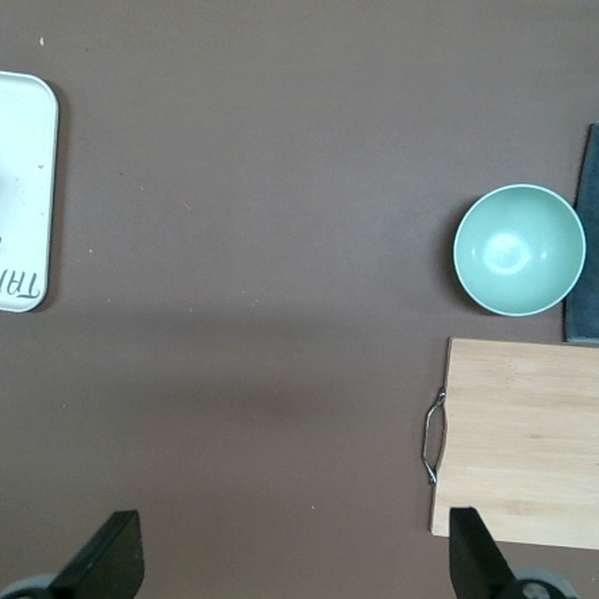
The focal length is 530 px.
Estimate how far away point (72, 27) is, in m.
0.574
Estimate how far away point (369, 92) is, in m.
0.569
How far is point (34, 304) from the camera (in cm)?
60.8
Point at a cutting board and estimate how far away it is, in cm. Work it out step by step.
Location: (546, 453)
Edges: (577, 546), (596, 348)
Apparent size = sqrt((596 - 577)^2 + (546 - 348)^2) = 199 px
Actual size: about 23.5 cm
Depth = focal length * actual size / apparent size = 530 * 23.5 / 199 = 62.6 cm
